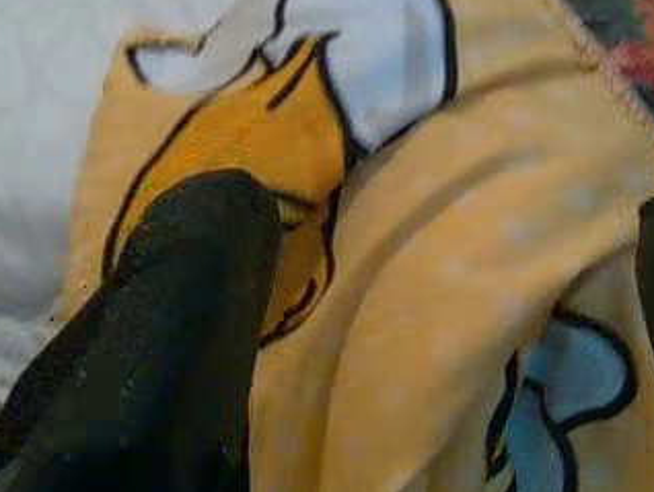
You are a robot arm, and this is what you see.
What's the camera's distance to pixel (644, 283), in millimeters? about 105 mm
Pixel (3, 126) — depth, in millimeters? about 496 mm
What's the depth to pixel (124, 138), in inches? about 16.3 in
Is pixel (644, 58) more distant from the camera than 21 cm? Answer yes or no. yes
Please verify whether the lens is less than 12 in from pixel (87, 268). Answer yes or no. no
